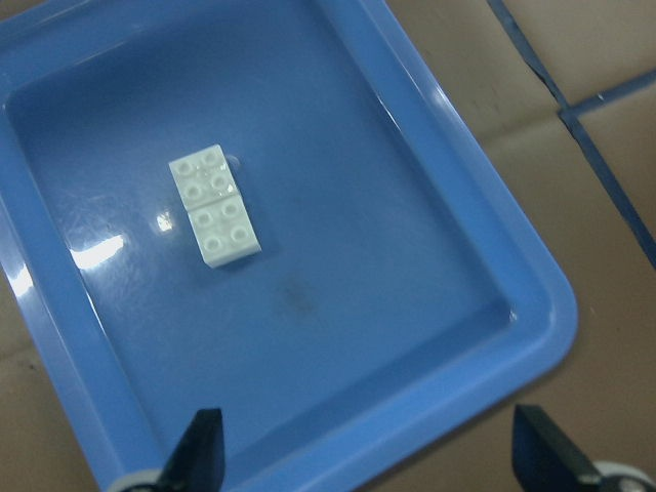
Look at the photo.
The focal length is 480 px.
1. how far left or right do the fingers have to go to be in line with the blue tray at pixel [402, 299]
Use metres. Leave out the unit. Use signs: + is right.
0.031
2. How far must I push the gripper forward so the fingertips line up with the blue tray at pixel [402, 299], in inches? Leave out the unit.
5.0
